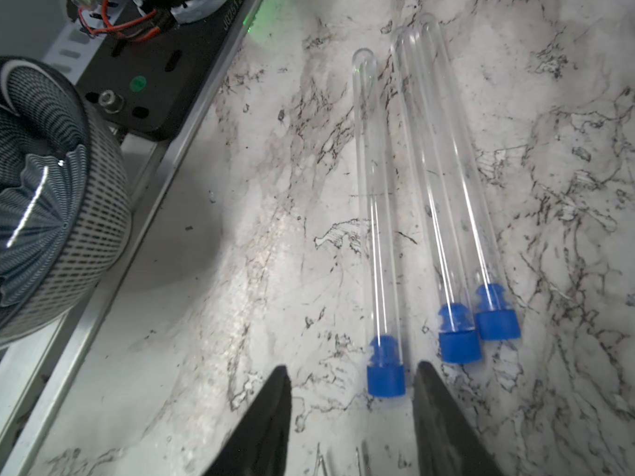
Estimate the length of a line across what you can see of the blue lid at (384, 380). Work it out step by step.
Real size ≈ 1.5 cm
Opposite edges: (367, 381), (404, 380)
Size in the image = √((404 − 367)² + (381 − 380)²) = 37 px
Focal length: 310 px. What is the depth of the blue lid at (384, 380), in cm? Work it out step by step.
Distance = focal length × real size ÷ size in the image = 310 × 1.5 ÷ 37 = 12.6 cm
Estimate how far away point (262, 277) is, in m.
0.153
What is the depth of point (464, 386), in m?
0.131
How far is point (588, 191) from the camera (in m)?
0.148
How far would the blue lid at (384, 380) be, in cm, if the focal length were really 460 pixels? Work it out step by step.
Distance = focal length × real size ÷ size in the image = 460 × 1.5 ÷ 37 = 18.6 cm
